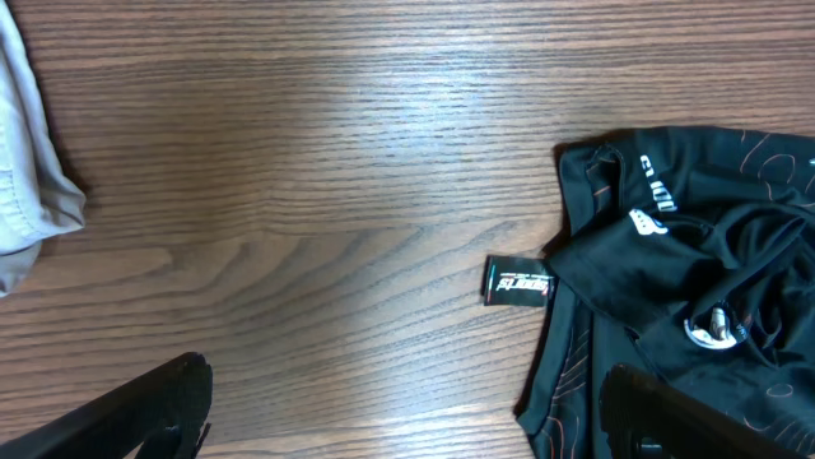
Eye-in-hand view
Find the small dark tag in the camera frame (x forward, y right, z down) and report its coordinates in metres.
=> [0.246, 0.065, 0.031]
